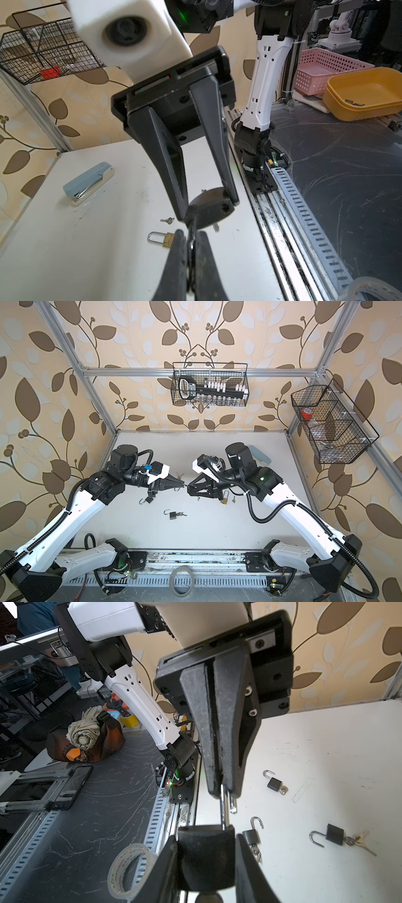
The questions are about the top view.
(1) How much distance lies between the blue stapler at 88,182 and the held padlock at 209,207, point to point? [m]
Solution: Just about 0.574 metres.
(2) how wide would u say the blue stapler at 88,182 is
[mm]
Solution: Best guess: 66 millimetres.
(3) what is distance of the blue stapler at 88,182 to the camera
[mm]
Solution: The blue stapler at 88,182 sits about 565 millimetres away.
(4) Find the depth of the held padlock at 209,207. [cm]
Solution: I'd say 10.9 centimetres.
